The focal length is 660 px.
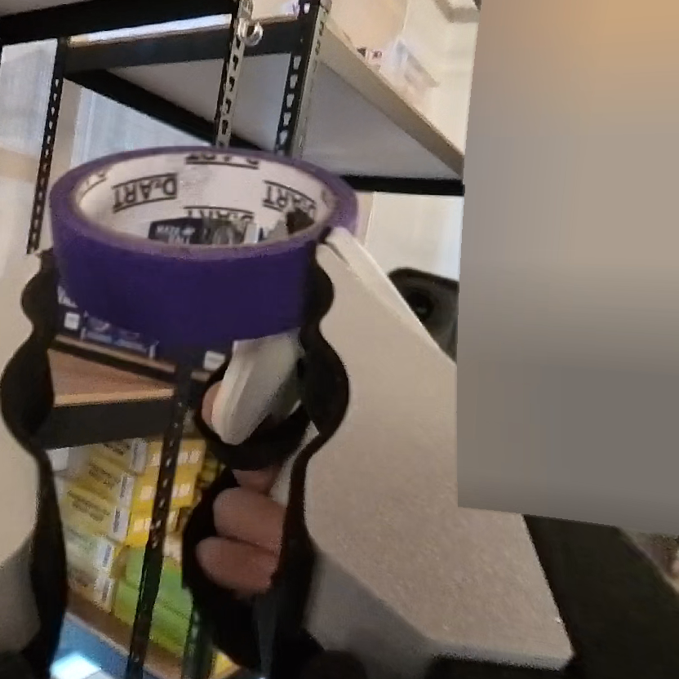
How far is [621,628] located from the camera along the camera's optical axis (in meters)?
0.073

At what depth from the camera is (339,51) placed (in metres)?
1.125

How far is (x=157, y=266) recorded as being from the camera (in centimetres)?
16.1

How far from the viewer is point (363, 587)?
2.77 inches

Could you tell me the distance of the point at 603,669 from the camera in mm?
69

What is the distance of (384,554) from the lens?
0.244 ft

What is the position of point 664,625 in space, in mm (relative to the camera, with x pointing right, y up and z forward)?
(29, -27, 74)

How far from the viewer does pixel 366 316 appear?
0.370 feet

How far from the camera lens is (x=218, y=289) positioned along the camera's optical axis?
16.7 centimetres

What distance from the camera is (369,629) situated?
7.0 centimetres
